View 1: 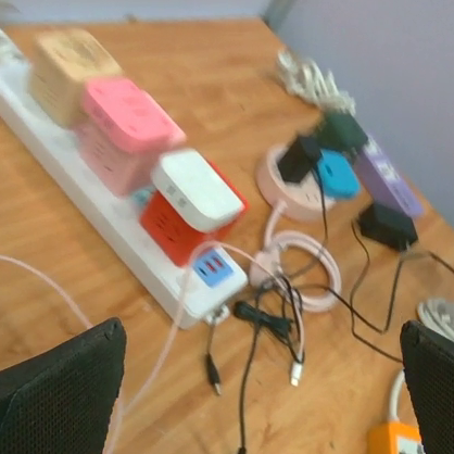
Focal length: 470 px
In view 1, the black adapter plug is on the right.
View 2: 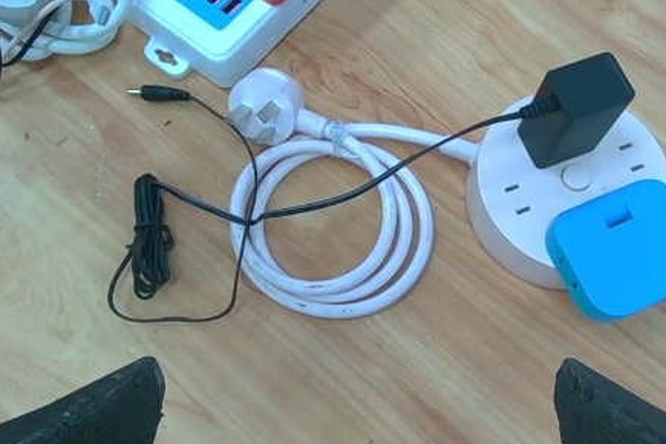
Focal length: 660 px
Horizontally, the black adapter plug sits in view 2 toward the right.
